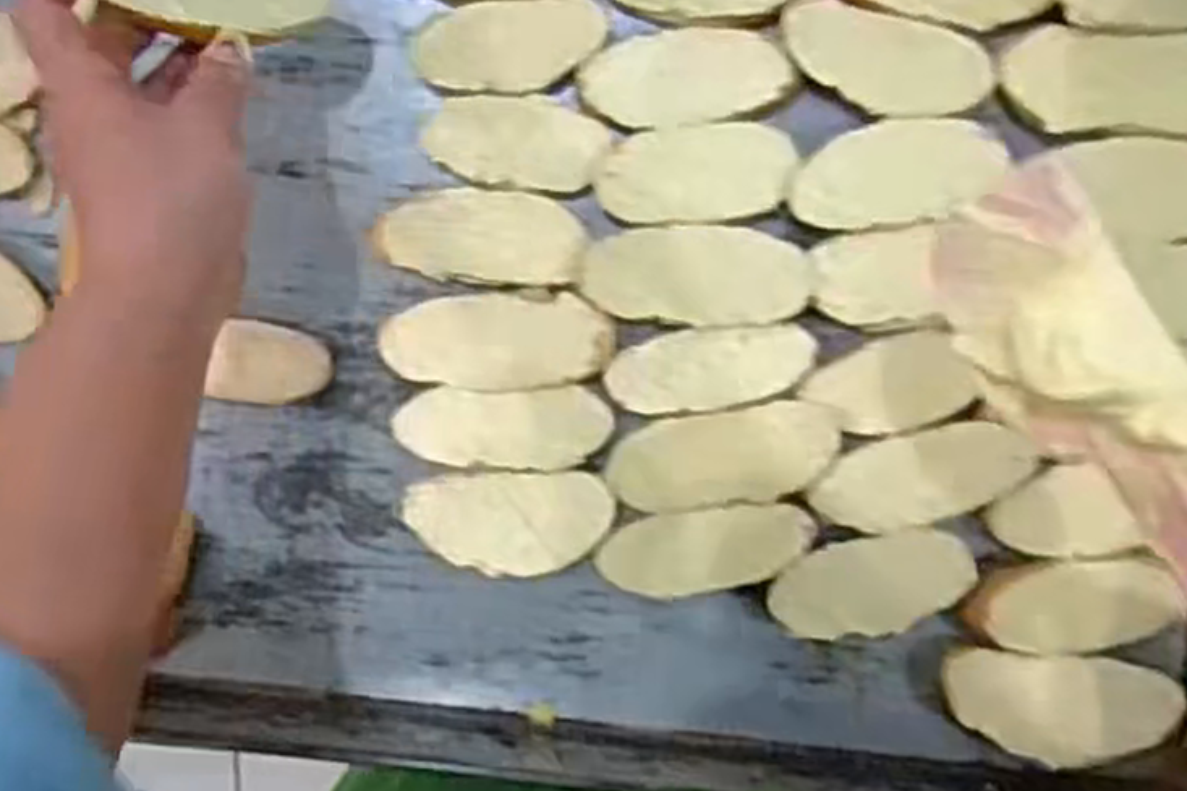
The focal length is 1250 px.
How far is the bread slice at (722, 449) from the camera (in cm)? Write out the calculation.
Endpoints: (603, 476), (842, 437)
True size: about 10.1 cm
Apparent size = sqrt((842 - 603)^2 + (476 - 437)^2) = 242 px
Depth = focal length * true size / apparent size = 1250 * 10.1 / 242 = 52.2 cm
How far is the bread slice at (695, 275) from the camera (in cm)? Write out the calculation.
Endpoints: (577, 277), (812, 275)
True size: about 9.6 cm
Apparent size = sqrt((812 - 577)^2 + (277 - 275)^2) = 235 px
Depth = focal length * true size / apparent size = 1250 * 9.6 / 235 = 51.1 cm
